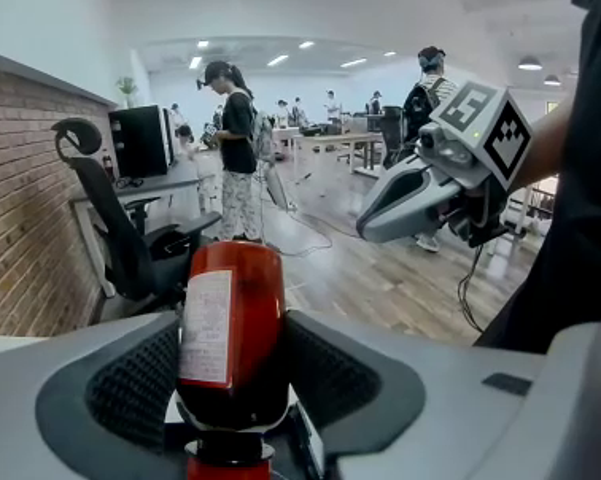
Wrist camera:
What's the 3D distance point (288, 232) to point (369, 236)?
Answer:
208.0 cm.
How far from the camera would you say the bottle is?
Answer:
10.3 cm.
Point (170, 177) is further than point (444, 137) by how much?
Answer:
112.4 cm.
